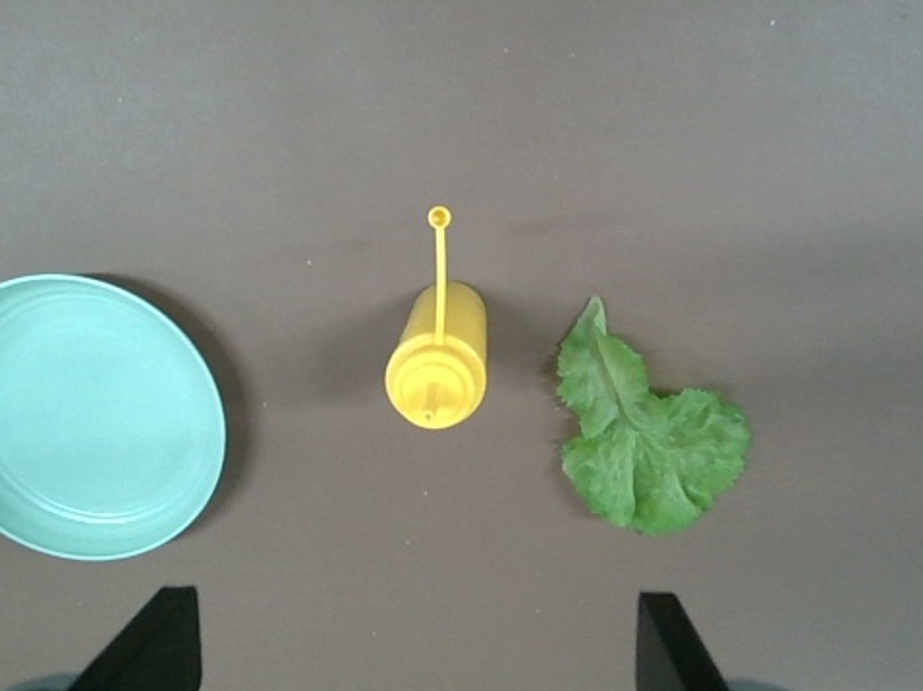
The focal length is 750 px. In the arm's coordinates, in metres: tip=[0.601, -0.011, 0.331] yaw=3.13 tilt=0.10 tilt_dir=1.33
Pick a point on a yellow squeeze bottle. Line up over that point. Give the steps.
Yellow squeeze bottle: pixel (437, 367)
Spot straight below the gripper: (455, 382)
Gap right in the picture ~ -0.008 m
Gap up in the picture ~ 0.007 m
Picture right, in the arm's axes = (cos(yaw), sin(yaw)) = (cos(3.13), sin(3.13)) = (-1.000, 0.012)
Picture up, in the arm's axes = (-sin(yaw), cos(yaw)) = (-0.012, -1.000)
Move = gap right * picture right + gap up * picture up = -0.008 * (-1.000, 0.012) + 0.007 * (-0.012, -1.000) = (0.008, -0.007) m
Goal = tip + move = (0.601, -0.011) + (0.008, -0.007) = (0.609, -0.018) m
Length of the move = sqrt(0.008**2 + (-0.007)**2) = 0.011 m
Lined up already (within 0.02 m)? 0.011 < 0.02, so yes
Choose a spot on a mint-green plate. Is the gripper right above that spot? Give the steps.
Mint-green plate: pixel (72, 412)
Spot straight below the gripper: (455, 382)
Gap right in the picture ~ -0.265 m
Gap up in the picture ~ -0.059 m
Picture right, in the arm's axes = (cos(yaw), sin(yaw)) = (cos(3.13), sin(3.13)) = (-1.000, 0.012)
Picture up, in the arm's axes = (-sin(yaw), cos(yaw)) = (-0.012, -1.000)
Move = gap right * picture right + gap up * picture up = -0.265 * (-1.000, 0.012) + (-0.059) * (-0.012, -1.000) = (0.266, 0.056) m
Goal = tip + move = (0.601, -0.011) + (0.266, 0.056) = (0.867, 0.045) m
Length of the move = sqrt(0.266**2 + 0.056**2) = 0.272 m
Lined up (within 0.02 m)? 0.272 >= 0.02, so no
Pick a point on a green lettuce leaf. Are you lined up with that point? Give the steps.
Green lettuce leaf: pixel (651, 460)
Spot straight below the gripper: (455, 382)
Gap right in the picture ~ 0.124 m
Gap up in the picture ~ -0.097 m
Picture right, in the arm's axes = (cos(yaw), sin(yaw)) = (cos(3.13), sin(3.13)) = (-1.000, 0.012)
Picture up, in the arm's axes = (-sin(yaw), cos(yaw)) = (-0.012, -1.000)
Move = gap right * picture right + gap up * picture up = 0.124 * (-1.000, 0.012) + (-0.097) * (-0.012, -1.000) = (-0.123, 0.098) m
Goal = tip + move = (0.601, -0.011) + (-0.123, 0.098) = (0.478, 0.087) m
Length of the move = sqrt((-0.123)**2 + 0.098**2) = 0.157 m
Lined up (within 0.02 m)? 0.157 >= 0.02, so no
